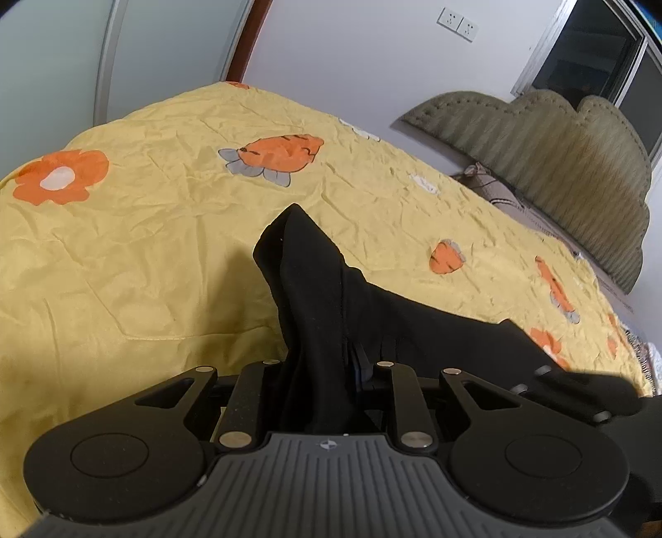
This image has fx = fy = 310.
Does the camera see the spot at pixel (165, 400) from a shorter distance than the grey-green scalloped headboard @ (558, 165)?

Yes.

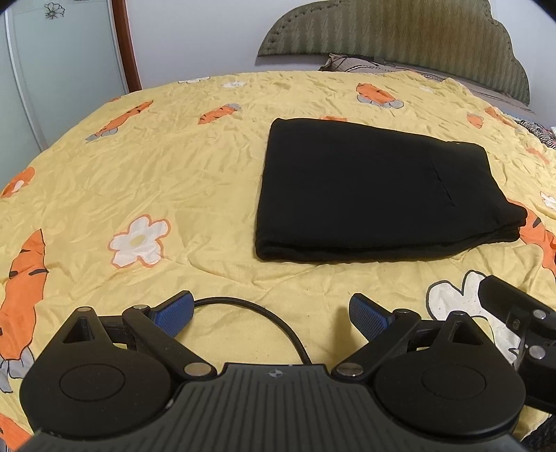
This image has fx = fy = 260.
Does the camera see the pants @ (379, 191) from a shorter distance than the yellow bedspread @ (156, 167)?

Yes.

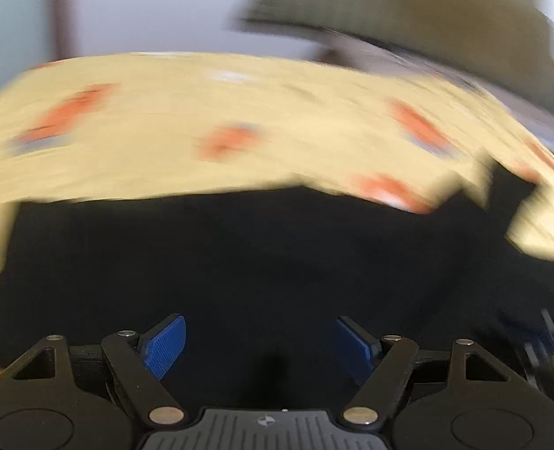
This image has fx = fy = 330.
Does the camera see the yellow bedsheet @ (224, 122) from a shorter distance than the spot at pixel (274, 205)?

No.

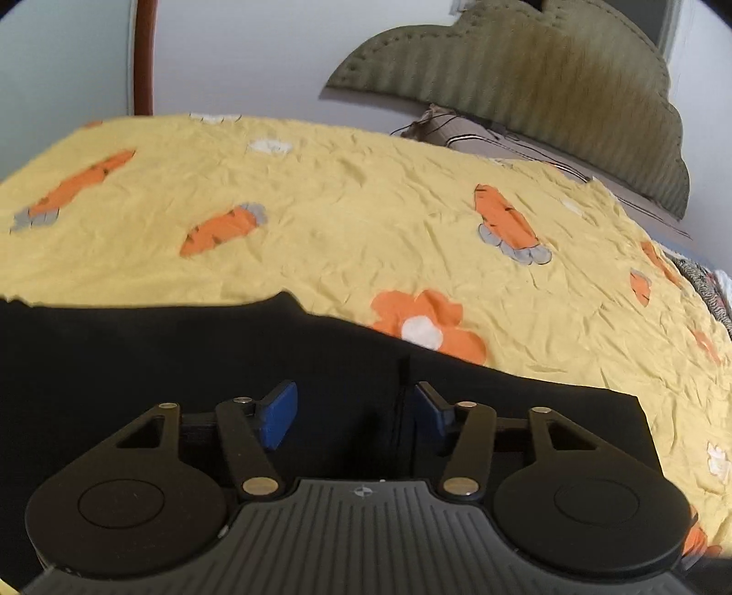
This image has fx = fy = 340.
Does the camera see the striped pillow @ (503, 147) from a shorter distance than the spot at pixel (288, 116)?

Yes.

